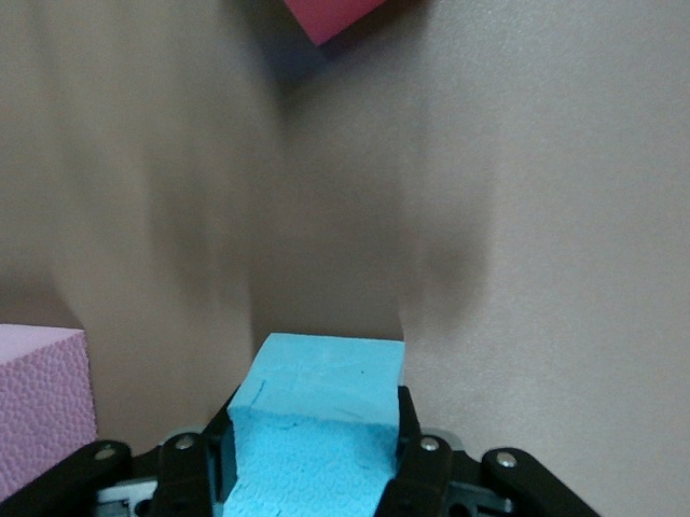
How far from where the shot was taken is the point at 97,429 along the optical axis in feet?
0.70

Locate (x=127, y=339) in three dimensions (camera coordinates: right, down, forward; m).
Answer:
(-0.107, 0.037, 0.201)

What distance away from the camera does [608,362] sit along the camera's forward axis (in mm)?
169

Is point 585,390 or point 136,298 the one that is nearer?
point 585,390

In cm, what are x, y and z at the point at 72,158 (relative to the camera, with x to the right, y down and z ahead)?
(-12.6, -4.8, 18.9)

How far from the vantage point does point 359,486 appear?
12.9 centimetres

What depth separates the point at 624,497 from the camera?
0.584 ft

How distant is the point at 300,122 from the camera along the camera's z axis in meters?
0.17

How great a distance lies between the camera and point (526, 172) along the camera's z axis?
162 mm

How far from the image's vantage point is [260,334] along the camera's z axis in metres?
0.19

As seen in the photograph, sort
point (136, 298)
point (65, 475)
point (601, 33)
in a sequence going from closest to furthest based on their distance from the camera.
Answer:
1. point (65, 475)
2. point (601, 33)
3. point (136, 298)

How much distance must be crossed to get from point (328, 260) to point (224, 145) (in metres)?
0.07

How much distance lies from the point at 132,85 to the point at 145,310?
0.331 ft

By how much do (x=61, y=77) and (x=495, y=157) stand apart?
19.0 cm

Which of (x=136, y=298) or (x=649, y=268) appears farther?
(x=136, y=298)

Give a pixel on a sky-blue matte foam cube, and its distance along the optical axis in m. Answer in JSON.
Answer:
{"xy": [323, 415], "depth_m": 0.128}

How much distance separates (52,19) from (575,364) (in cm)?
26.6

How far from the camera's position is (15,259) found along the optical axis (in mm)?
202
